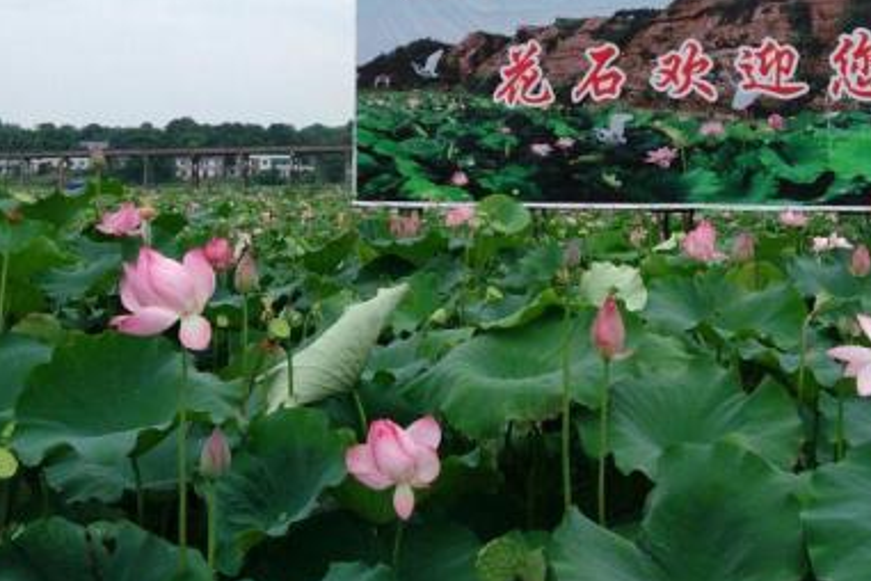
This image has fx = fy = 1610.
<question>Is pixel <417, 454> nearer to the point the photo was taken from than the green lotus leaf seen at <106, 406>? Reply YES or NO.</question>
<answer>YES.</answer>
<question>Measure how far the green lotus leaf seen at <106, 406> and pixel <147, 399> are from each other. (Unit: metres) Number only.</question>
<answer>0.078</answer>
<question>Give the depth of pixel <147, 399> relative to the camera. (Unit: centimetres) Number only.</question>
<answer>305.7</answer>
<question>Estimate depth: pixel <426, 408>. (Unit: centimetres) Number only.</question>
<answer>322.9</answer>
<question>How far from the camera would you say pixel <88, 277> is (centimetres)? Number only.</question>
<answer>427.9</answer>
